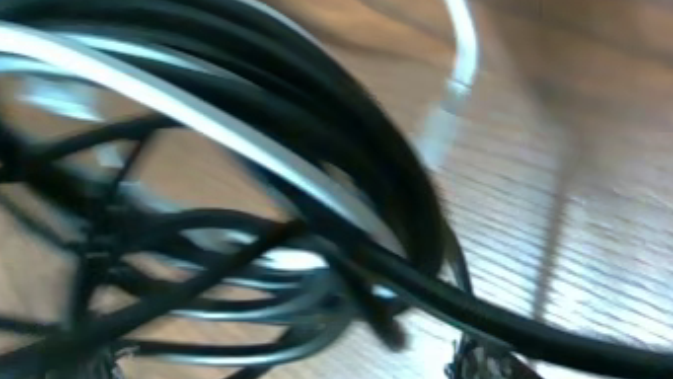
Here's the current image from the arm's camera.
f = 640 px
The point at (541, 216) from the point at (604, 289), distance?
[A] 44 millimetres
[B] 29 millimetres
B
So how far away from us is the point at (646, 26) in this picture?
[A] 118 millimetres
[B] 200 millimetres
B
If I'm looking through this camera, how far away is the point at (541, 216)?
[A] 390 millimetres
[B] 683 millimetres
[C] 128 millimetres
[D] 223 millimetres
D
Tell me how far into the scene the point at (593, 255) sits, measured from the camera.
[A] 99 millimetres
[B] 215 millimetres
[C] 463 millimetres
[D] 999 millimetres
B
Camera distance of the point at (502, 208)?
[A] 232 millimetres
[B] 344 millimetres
A
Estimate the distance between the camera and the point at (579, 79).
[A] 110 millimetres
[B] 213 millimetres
B
